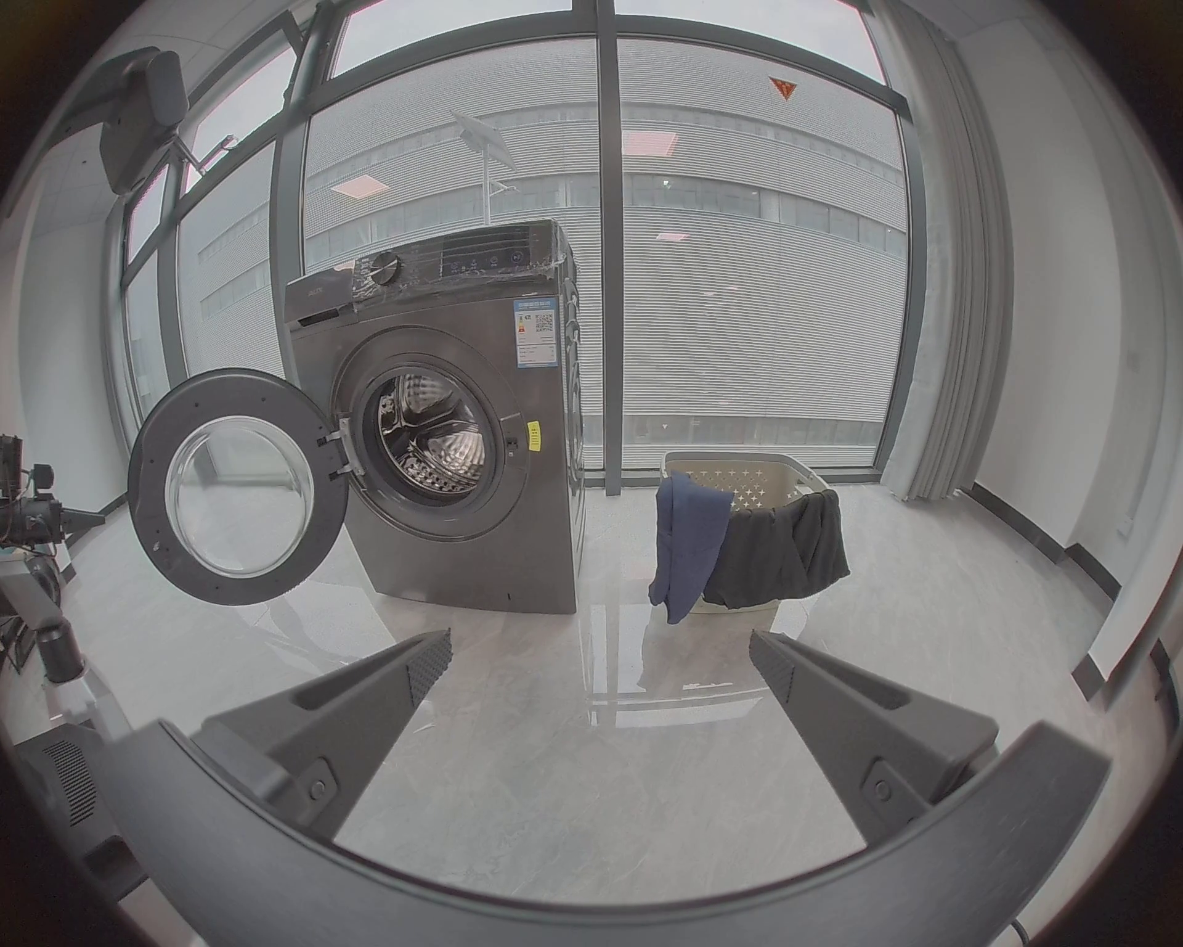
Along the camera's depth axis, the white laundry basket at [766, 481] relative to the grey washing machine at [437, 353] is farther.
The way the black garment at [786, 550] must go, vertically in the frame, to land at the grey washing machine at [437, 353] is up.
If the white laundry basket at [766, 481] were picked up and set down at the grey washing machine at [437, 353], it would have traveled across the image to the left.
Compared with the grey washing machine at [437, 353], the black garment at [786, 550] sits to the right in the photo.
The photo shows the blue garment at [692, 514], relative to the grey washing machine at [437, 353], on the right.
